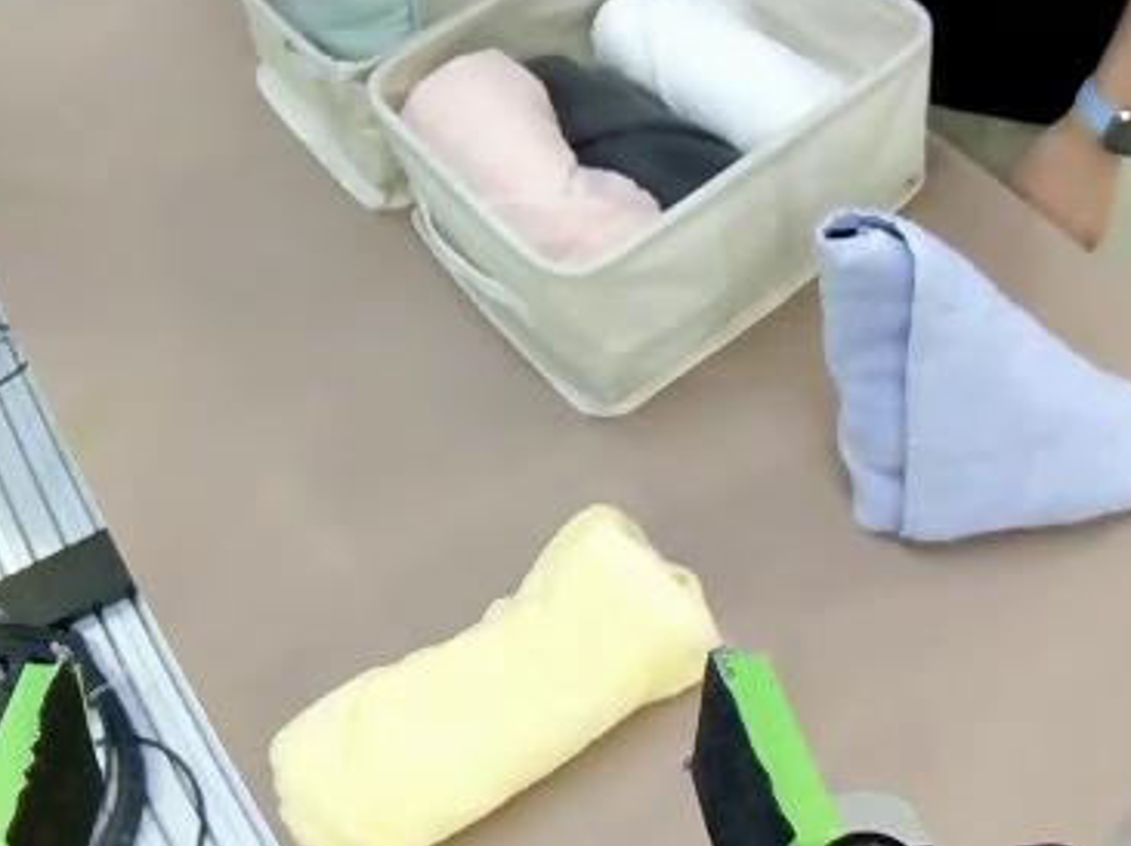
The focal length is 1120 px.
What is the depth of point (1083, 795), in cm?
46.0
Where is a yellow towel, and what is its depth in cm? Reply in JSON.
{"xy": [393, 761], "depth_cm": 49.8}
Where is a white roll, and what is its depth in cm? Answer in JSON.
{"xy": [675, 35], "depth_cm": 69.8}
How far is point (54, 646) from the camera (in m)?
0.808
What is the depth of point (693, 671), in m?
0.519
